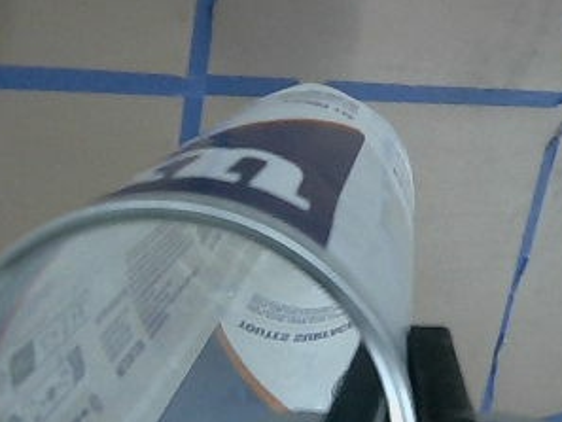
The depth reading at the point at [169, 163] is 176 mm.
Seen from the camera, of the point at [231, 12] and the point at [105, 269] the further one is the point at [231, 12].
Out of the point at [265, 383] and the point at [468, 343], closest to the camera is the point at [265, 383].
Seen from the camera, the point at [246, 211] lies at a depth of 149 mm.
